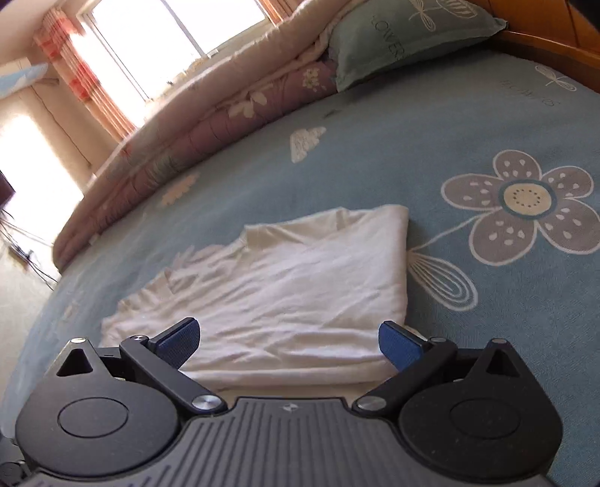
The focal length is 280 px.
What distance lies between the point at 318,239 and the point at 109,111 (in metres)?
2.710

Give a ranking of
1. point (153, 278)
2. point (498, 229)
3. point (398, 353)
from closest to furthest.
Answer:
point (398, 353) < point (498, 229) < point (153, 278)

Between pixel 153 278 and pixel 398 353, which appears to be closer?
pixel 398 353

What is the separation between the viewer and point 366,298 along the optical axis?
0.183 m

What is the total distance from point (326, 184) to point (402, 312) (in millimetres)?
212

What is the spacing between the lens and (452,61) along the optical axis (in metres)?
0.421

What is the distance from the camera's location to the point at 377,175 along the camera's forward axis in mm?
294

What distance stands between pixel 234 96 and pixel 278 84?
0.445 ft

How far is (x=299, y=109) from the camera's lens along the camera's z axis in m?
0.652

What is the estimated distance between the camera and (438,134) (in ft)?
0.942

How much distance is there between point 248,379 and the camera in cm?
18.2

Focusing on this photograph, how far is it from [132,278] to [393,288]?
0.463m

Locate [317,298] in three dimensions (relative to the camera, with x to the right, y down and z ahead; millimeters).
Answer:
(20, 30, 203)

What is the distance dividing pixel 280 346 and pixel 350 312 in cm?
5.2

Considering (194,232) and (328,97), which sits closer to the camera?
(194,232)

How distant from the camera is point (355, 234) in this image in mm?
236

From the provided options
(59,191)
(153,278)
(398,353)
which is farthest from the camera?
(59,191)

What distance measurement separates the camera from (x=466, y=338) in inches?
5.52

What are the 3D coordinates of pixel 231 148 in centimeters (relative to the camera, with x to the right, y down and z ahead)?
(-15.8, -29.1, 69.8)

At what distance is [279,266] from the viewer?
10.14 inches

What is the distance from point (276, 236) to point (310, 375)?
169 millimetres

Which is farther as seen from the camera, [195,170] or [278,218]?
[195,170]

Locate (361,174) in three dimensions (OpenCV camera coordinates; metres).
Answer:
(0.083, -0.097, 0.309)
